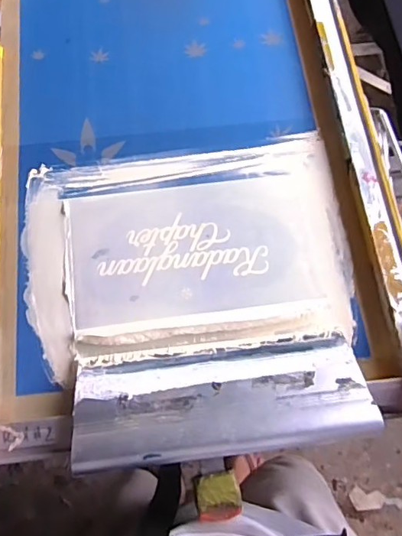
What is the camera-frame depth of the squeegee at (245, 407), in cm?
51.9
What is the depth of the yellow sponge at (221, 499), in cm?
48.4
